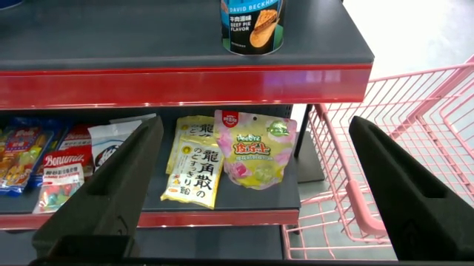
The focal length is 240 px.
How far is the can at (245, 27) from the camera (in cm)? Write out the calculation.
Physical size ≈ 6.2 cm
Opposite edges: (221, 27), (283, 27)
Size in the image = 283 − 221 = 62 px
Distance = focal length × physical size / size in the image = 240 × 6.2 / 62 = 24.0 cm
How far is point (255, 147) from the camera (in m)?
0.53
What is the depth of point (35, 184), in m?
0.62
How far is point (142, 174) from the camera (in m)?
0.10
